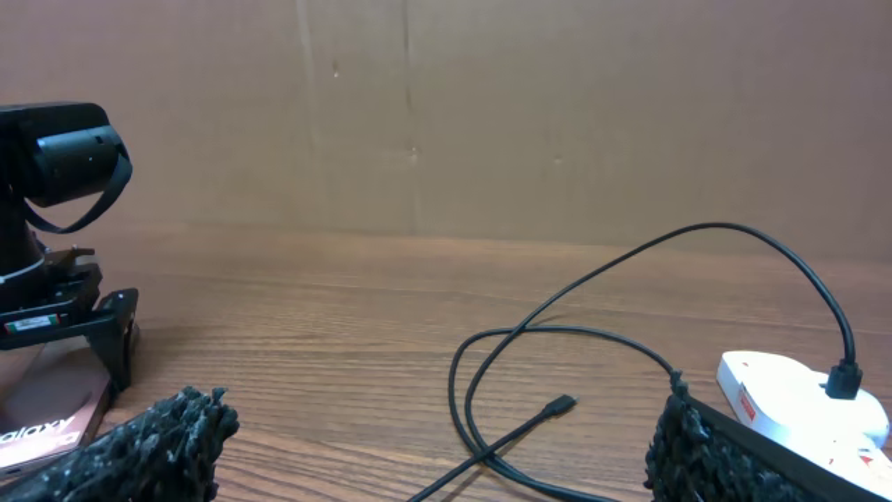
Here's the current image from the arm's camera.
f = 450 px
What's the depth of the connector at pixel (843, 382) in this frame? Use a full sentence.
Relative to the camera, the connector at pixel (843, 382) sits at a depth of 26.3 cm.

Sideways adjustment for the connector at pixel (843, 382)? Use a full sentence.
The horizontal offset in the image from the tool tip to the connector at pixel (843, 382) is 23.5 cm right.

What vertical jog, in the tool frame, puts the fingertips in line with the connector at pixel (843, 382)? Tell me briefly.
It's 10.9 cm down.

